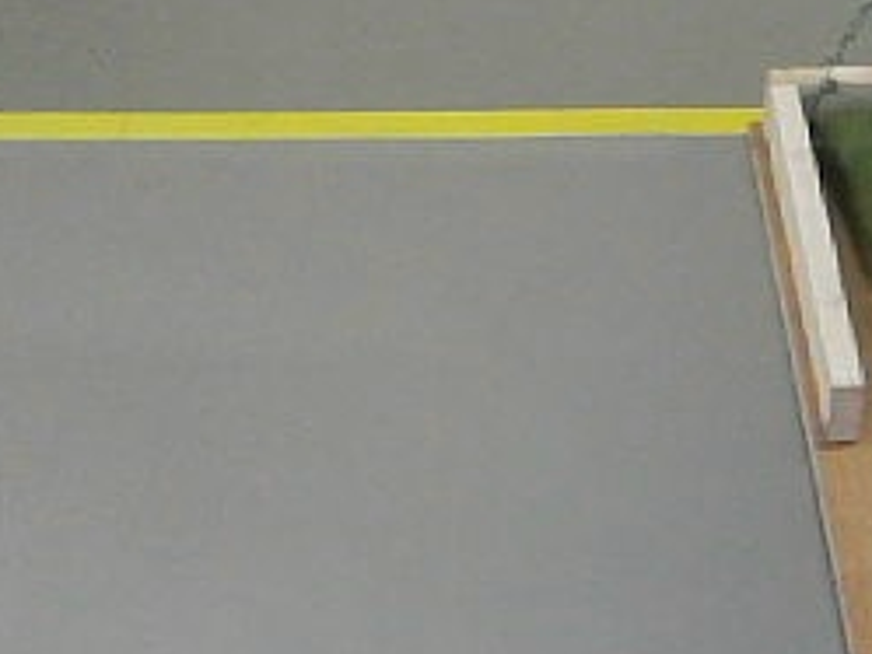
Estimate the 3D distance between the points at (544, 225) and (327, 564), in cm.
56.3
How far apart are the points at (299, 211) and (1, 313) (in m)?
0.359
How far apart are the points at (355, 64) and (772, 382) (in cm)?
75.8
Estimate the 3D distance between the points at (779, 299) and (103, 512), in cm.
76.0
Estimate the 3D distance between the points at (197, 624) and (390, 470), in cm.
26.8
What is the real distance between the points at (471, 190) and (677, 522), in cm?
57.3
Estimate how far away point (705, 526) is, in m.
1.707
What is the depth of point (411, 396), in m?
1.836
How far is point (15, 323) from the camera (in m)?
1.935
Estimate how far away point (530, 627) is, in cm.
163.0
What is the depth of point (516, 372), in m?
1.862
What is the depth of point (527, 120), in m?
2.151
